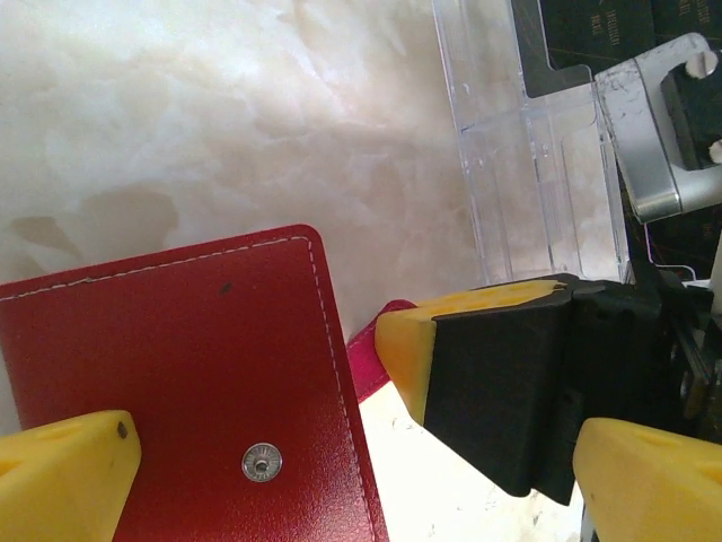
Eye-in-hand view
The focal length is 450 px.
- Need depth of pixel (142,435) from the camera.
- Around 10.1 centimeters.
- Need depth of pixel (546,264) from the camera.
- Around 25.6 centimeters.
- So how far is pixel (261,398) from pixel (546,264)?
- Around 20.2 centimeters.
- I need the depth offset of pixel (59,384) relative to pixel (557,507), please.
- Around -16.1 centimeters.
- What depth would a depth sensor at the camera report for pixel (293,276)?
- Around 11.2 centimeters.
